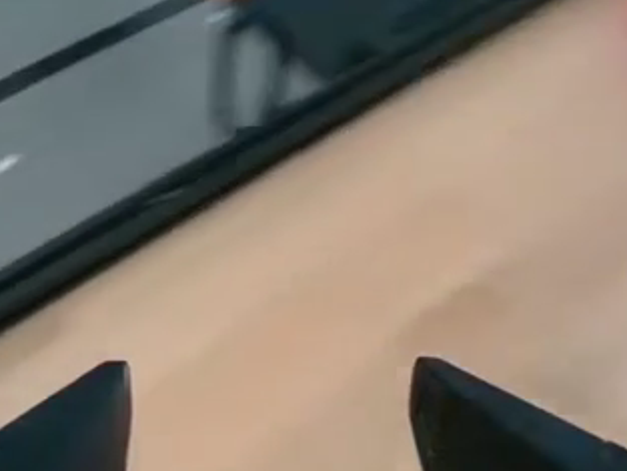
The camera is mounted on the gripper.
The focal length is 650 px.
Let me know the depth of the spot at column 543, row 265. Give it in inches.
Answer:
13.4 in
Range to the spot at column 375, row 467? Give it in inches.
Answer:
10.6 in
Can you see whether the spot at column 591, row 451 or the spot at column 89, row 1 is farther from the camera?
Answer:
the spot at column 89, row 1
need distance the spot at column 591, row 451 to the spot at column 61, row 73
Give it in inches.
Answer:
67.3 in
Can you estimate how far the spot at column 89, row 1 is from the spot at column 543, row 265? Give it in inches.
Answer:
68.1 in
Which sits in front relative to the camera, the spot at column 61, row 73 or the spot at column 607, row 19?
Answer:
the spot at column 607, row 19
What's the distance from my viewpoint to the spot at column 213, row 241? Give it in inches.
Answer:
12.8 in
